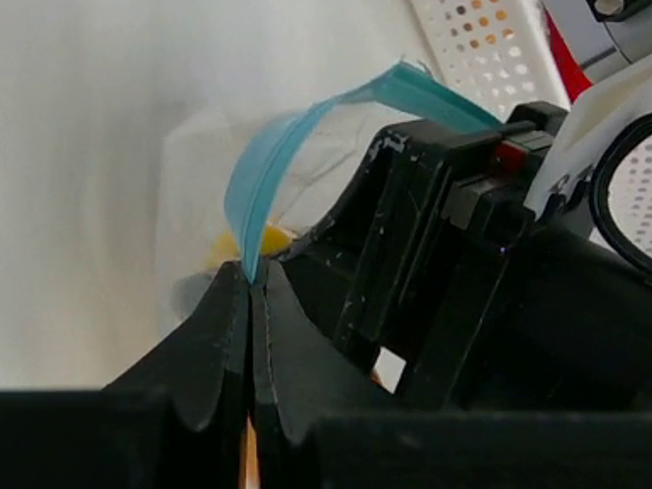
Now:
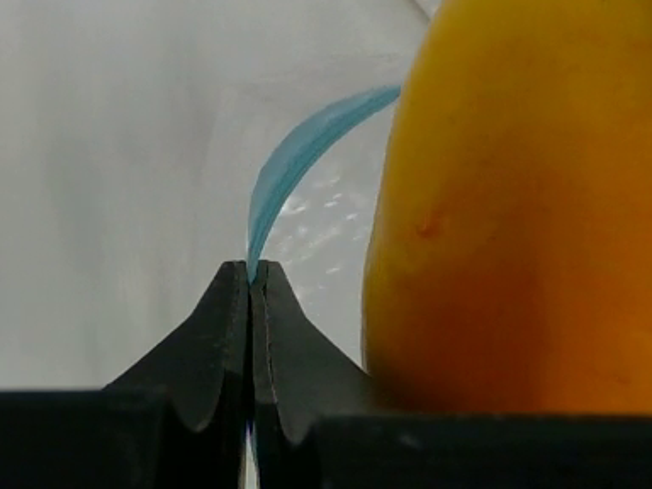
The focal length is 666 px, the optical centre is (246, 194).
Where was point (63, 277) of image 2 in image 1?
[64, 289]
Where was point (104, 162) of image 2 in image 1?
[132, 171]
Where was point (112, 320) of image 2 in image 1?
[106, 347]
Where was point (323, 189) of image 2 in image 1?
hidden
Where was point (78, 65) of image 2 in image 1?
[128, 61]
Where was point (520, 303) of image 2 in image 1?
moved
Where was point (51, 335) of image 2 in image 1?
[38, 352]
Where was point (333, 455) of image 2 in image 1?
on the gripper
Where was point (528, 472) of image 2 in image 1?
on the gripper
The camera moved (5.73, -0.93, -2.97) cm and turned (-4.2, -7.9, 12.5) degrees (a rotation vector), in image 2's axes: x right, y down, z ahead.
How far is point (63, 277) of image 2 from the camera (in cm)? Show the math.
In image 1: (64, 289)
Lens distortion: small
Corrected for the turn = (64, 289) rotated by (4.2, 7.9, -12.5) degrees = (179, 264)
Disparity in x = 179 - 63 = 116 px
Pixels from centre = 179 - 246 = -67 px
Depth = (focal length * move right - pixels from centre * move ahead) / disparity = (666 * 5.73 - (-67) * (-2.97)) / 116 = (3816.18 - 198.99) / 116 = 3617.19 / 116 = 31.2 cm
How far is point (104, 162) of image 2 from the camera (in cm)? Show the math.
In image 1: (132, 171)
Lens distortion: small
Corrected for the turn = (132, 171) rotated by (4.2, 7.9, -12.5) degrees = (216, 138)
Disparity in x = 216 - 104 = 112 px
Pixels from centre = 216 - 246 = -30 px
Depth = (focal length * move right - pixels from centre * move ahead) / disparity = (666 * 5.73 - (-30) * (-2.97)) / 112 = (3816.18 - 89.1) / 112 = 3727.08 / 112 = 33.3 cm
